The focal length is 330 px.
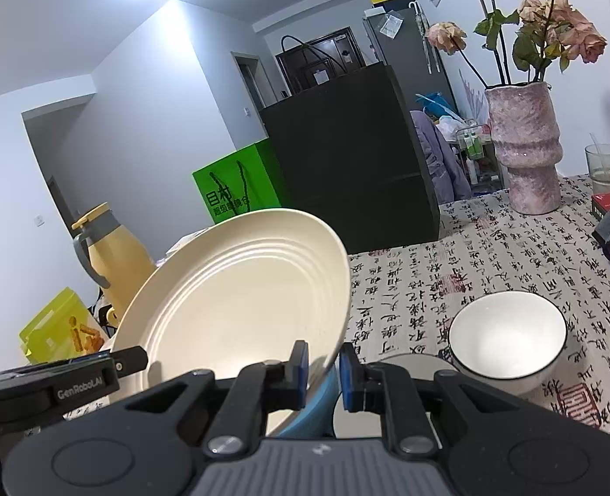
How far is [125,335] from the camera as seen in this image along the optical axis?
220mm

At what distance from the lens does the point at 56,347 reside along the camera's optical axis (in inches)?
22.00

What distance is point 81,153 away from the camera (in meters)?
3.352

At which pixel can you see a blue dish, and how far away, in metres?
(313, 412), 0.255 metres

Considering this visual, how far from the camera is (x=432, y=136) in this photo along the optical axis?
3.775 ft

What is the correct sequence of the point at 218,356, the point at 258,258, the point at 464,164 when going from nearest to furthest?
the point at 218,356, the point at 258,258, the point at 464,164

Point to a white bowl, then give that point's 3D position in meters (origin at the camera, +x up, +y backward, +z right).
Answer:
(507, 338), at (-0.093, -0.289, 0.217)

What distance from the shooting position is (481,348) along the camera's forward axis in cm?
29.6

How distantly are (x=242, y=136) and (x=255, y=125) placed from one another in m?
0.441

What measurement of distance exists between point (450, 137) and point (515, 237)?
67.29 inches

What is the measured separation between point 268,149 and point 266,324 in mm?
536

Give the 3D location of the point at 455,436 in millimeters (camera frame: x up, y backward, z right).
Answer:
(-43, -60, 34)

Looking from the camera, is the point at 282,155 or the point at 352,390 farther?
the point at 282,155

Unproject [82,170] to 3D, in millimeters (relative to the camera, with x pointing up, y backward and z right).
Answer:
(1072, -3469, -2930)

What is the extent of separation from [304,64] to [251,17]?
115.6 centimetres

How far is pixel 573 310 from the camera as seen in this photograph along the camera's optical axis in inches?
11.23

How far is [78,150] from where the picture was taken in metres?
3.339

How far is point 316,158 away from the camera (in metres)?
0.597

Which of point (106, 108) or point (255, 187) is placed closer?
point (255, 187)
